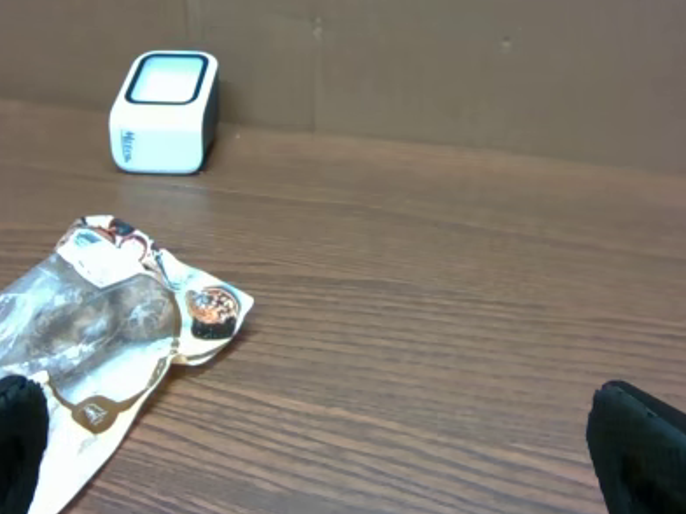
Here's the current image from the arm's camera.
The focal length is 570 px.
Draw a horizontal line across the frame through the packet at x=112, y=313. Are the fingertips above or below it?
Below
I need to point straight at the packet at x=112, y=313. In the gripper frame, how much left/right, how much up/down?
Left by 12.1 cm, down by 12.5 cm
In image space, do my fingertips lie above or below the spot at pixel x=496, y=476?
Above
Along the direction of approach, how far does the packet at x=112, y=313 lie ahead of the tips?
Approximately 19.8 cm
